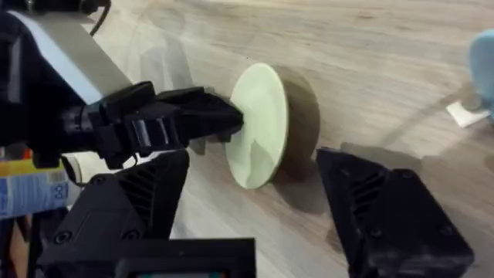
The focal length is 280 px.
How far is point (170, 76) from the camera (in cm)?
38.3
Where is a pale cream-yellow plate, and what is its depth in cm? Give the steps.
Location: (256, 146)
Edge pixels: (251, 187), (265, 64)
Span in pixels = sqrt((265 - 251)^2 + (187 - 64)^2) = 124 px
True span ≈ 11.0 cm
Distance = focal length * true span / span in pixels = 280 * 11.0 / 124 = 24.8 cm
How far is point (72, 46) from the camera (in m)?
0.267
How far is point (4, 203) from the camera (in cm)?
50.4
